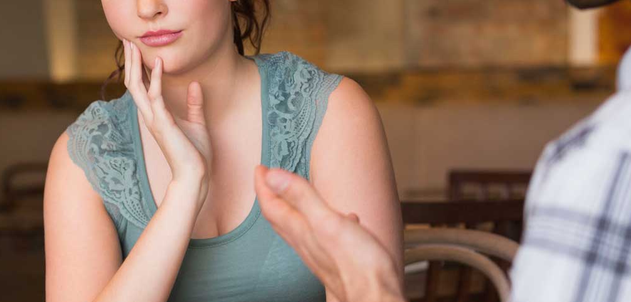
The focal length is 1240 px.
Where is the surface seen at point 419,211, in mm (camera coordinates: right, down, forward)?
(182, 105, 2164)

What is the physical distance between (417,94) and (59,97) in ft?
5.81

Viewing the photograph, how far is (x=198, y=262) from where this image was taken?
1629 mm

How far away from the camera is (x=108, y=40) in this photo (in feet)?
22.8

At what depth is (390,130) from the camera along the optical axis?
5732 mm

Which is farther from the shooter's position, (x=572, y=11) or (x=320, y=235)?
(x=572, y=11)

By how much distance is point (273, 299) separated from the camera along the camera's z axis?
1.66 m

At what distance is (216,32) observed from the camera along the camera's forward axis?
164 cm

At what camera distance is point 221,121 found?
68.1 inches

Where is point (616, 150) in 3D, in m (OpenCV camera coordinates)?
(0.18, 0.00, 0.74)

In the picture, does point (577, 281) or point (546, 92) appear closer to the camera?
point (577, 281)

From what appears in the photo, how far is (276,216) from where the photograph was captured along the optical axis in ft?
3.34

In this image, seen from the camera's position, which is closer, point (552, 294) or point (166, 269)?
point (552, 294)

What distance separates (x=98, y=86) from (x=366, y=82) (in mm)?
1300

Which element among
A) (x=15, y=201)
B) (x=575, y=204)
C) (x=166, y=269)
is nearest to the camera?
(x=575, y=204)

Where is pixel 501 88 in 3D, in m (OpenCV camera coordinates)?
(0.89, -0.30, 5.92)

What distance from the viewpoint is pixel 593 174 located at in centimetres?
75

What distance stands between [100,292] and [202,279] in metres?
0.15

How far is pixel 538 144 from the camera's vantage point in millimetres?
5609

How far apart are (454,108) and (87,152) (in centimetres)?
418

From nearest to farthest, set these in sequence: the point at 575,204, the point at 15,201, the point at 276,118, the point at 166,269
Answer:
the point at 575,204
the point at 166,269
the point at 276,118
the point at 15,201

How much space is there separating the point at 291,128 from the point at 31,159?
4.53 meters

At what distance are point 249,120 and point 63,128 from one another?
4.36 m
